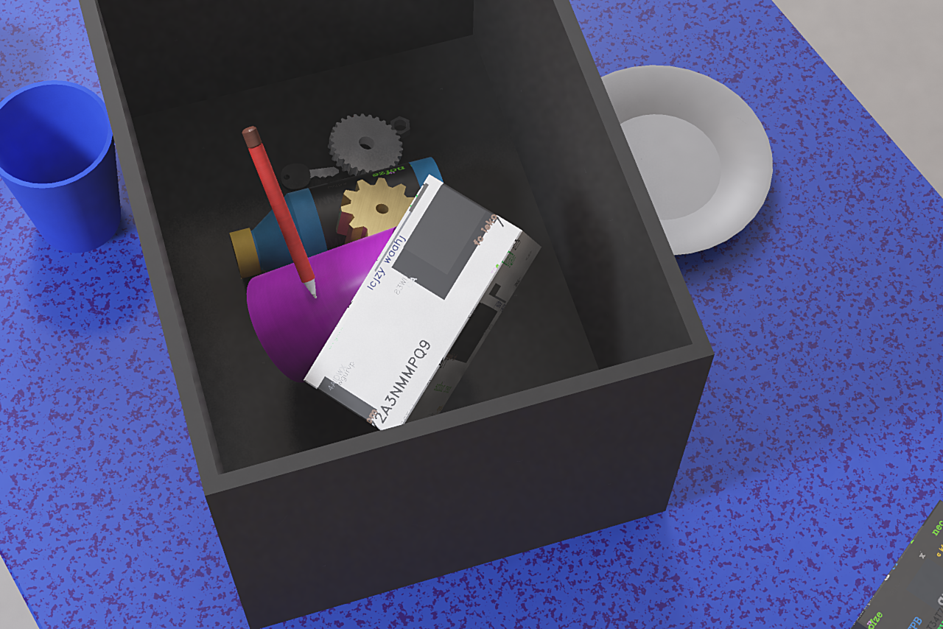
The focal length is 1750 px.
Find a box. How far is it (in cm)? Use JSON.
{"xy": [423, 308], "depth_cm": 92.6}
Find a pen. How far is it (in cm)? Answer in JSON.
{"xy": [280, 208], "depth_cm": 98.9}
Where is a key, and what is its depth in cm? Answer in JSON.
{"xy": [303, 176], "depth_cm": 116.6}
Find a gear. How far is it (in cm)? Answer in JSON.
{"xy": [369, 135], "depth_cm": 116.9}
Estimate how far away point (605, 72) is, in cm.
121.5
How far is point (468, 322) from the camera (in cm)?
92.8
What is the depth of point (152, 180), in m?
1.167
